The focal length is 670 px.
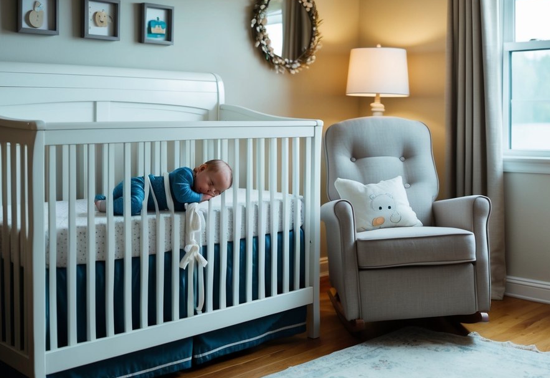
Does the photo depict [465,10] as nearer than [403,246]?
No

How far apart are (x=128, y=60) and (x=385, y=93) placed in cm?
141

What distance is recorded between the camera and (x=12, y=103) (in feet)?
8.38

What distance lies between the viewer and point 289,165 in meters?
3.88

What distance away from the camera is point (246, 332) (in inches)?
108

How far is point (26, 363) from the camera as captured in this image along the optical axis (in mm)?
2093

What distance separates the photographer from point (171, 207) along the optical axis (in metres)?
2.39

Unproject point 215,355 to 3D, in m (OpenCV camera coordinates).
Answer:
(-0.23, 0.65, 2.63)

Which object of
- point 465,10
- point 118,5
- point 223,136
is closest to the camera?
point 223,136

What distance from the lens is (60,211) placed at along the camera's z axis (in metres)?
2.45

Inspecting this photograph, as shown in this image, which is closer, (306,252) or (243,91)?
(306,252)

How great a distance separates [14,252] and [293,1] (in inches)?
87.6

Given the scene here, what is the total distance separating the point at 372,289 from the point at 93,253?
1145mm

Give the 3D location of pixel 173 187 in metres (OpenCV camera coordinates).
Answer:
(-0.36, -0.01, 2.41)

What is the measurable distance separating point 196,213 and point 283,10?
1.69 metres

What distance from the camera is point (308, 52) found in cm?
381

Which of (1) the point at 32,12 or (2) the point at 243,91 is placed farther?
(2) the point at 243,91

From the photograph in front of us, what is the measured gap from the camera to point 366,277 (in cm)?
273

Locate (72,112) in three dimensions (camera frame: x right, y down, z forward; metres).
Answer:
(-0.83, -0.31, 2.74)

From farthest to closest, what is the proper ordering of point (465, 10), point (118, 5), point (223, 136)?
point (465, 10), point (118, 5), point (223, 136)

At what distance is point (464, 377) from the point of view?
2430mm

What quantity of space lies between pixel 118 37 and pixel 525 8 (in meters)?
2.13

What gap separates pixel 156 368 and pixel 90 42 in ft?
4.59
